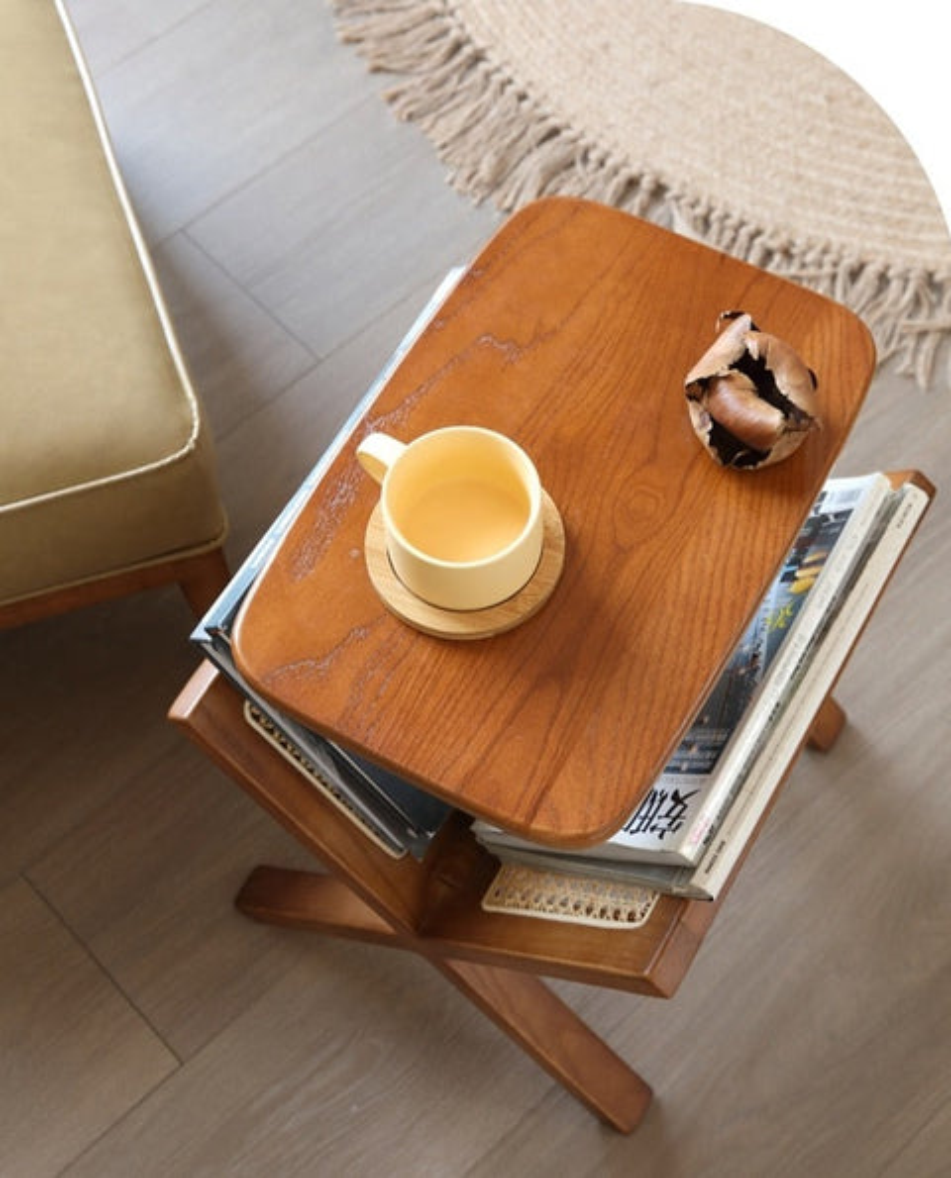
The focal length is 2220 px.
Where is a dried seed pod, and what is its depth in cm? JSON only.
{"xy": [751, 396], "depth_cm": 117.4}
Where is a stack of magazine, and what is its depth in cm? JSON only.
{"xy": [298, 741], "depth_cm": 127.6}
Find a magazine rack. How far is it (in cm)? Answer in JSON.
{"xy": [577, 660], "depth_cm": 117.1}
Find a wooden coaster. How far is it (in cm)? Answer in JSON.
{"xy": [468, 616], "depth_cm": 117.2}
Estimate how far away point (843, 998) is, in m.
1.620
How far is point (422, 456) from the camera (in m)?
1.173
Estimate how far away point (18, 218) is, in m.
1.501
